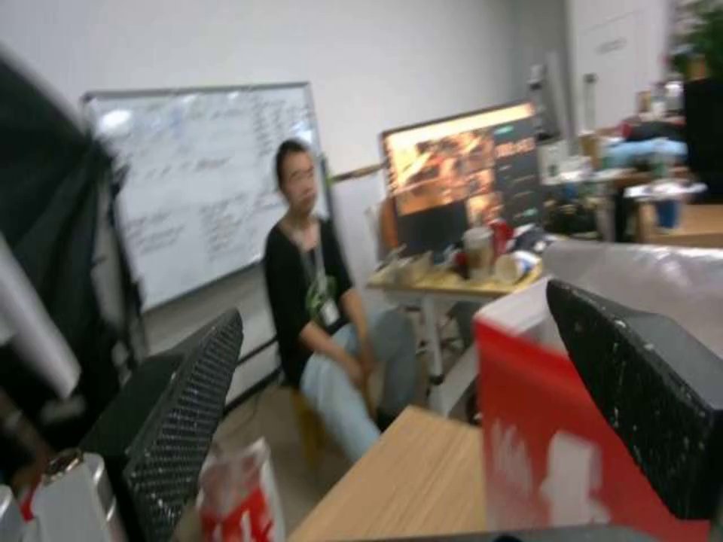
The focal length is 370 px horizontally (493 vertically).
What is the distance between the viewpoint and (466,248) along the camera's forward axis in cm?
132.9

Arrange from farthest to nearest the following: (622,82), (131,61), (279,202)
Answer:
(622,82)
(279,202)
(131,61)

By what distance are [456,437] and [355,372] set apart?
3.460ft

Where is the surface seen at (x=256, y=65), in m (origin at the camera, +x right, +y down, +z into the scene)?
(-0.712, -1.081, 2.513)

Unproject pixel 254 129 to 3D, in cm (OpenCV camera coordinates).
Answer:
(-68.9, -70.7, 238.6)

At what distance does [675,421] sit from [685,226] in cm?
162.7

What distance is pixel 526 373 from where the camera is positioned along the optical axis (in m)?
0.260

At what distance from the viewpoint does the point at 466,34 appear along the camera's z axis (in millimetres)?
4426

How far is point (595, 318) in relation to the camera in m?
0.096

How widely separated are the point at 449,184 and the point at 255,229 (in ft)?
4.747

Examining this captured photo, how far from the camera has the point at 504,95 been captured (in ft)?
16.992

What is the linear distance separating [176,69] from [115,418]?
98.26 inches

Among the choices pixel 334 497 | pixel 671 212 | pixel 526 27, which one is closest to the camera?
pixel 334 497

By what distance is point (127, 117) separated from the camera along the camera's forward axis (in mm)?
1867

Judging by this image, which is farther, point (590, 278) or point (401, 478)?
point (401, 478)

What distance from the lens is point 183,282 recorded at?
2090 millimetres

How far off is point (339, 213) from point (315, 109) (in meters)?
0.634

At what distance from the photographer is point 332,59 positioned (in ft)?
9.765

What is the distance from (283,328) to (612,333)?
1.727 meters

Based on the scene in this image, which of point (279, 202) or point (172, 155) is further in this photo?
point (279, 202)

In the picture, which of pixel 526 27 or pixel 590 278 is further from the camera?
pixel 526 27

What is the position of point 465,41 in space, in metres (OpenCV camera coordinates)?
(1.267, -2.102, 4.389)

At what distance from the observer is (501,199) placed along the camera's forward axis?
143.0 cm
